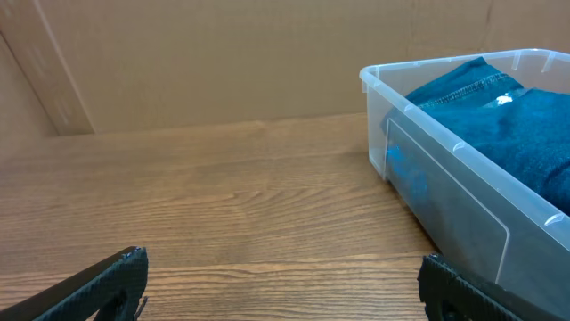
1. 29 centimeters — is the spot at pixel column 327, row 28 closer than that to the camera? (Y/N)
N
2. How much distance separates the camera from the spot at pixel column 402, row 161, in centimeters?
33.5 centimeters
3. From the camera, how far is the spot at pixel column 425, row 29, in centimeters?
53.8 centimeters
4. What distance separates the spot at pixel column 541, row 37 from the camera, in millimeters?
547 millimeters
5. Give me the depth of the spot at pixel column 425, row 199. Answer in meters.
0.295 meters
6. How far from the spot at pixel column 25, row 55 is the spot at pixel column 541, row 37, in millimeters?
996 millimeters
